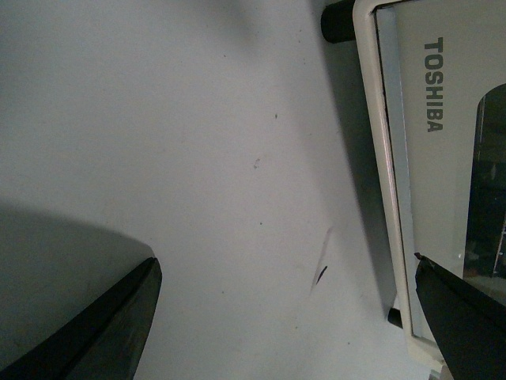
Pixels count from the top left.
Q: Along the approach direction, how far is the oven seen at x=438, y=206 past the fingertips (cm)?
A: 6.1 centimetres more.
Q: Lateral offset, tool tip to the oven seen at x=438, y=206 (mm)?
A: About 88 millimetres right, I think.
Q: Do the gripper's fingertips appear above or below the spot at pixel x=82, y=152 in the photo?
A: In the photo, the gripper's fingertips are below the spot at pixel x=82, y=152.
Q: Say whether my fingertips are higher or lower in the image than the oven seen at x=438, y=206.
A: In the image, the fingertips appear lower than the oven seen at x=438, y=206.
